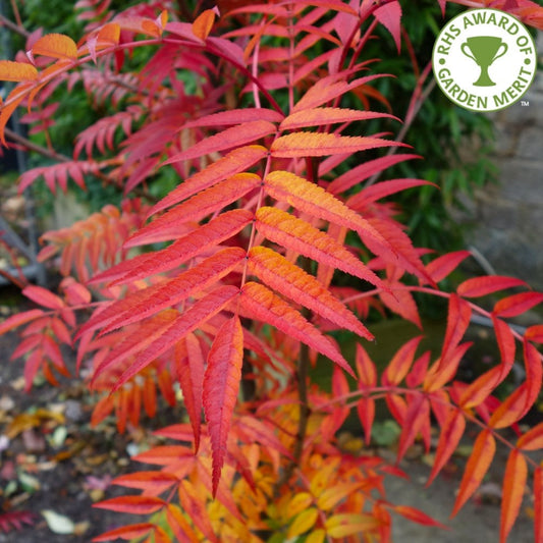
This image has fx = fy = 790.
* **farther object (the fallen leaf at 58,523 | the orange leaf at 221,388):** fallen leaf
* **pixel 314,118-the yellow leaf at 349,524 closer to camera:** pixel 314,118
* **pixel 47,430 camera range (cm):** 94.2
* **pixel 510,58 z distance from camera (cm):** 39.9
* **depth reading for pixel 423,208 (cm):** 93.4
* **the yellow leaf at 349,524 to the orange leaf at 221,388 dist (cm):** 23.2
